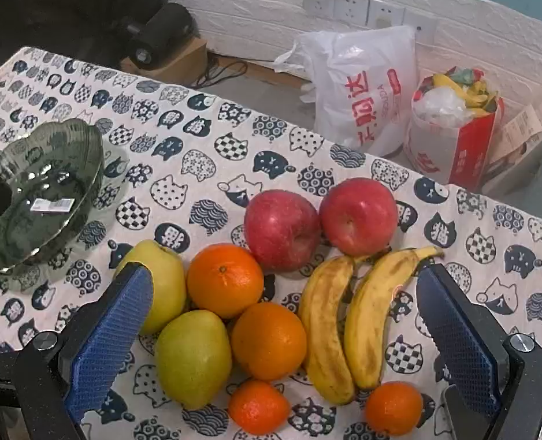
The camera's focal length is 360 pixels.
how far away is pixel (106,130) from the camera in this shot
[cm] 46
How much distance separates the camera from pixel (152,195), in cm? 37
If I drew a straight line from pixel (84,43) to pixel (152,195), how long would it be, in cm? 75
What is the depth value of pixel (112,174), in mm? 408
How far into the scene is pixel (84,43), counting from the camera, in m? 0.82
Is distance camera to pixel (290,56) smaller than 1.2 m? Yes.
